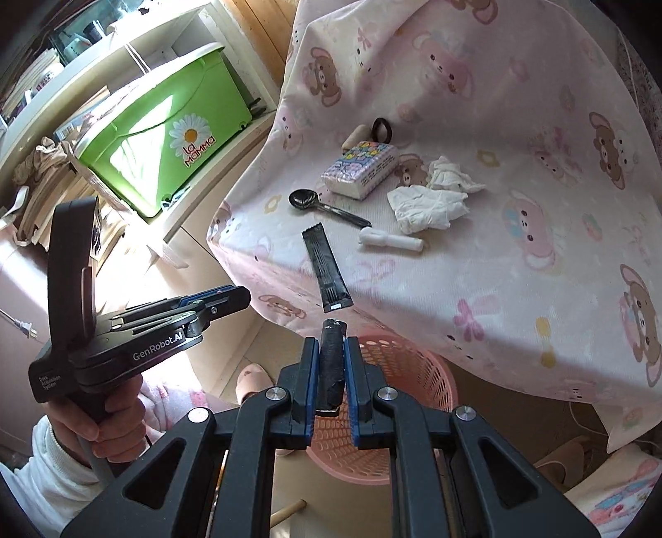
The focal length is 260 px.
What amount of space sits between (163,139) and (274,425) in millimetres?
603

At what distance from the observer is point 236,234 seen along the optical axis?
308mm

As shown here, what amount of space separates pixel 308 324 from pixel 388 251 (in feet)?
1.117

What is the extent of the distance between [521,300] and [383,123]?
0.258 metres

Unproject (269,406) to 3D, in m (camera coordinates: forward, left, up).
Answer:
(0.072, 0.020, -0.041)

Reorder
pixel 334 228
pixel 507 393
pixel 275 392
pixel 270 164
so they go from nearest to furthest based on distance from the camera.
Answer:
pixel 275 392 → pixel 334 228 → pixel 270 164 → pixel 507 393

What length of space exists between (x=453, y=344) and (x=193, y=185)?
1.850ft

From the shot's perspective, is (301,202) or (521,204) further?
(301,202)

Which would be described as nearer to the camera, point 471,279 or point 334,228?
point 471,279

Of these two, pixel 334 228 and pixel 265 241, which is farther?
pixel 265 241

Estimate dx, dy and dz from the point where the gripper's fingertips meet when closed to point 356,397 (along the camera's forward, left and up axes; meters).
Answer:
(-0.049, -0.007, -0.004)

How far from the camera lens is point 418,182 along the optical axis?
0.230 m

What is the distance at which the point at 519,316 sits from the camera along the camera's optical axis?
12.9cm

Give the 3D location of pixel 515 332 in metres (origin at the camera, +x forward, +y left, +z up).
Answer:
(0.125, -0.115, -0.034)

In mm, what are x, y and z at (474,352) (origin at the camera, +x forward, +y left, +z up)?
(151, -99, -51)

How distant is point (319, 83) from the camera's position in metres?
0.289

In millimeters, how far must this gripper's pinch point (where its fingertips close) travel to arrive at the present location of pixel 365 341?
290

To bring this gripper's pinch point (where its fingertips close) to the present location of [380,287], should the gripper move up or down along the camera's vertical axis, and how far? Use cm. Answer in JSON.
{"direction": "up", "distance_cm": 3.0}

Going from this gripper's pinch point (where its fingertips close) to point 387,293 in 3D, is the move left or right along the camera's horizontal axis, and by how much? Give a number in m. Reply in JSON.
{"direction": "right", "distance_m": 0.039}

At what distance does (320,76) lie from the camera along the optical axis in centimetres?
28.3

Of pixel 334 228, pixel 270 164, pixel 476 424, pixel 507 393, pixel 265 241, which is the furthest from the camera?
pixel 507 393

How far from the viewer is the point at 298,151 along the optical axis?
342 millimetres

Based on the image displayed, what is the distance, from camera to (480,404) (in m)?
0.418

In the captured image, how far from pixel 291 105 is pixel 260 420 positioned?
398 mm

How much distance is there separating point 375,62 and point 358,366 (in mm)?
318

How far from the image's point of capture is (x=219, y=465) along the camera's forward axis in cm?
5.9

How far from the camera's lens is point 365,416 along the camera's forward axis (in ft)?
0.238
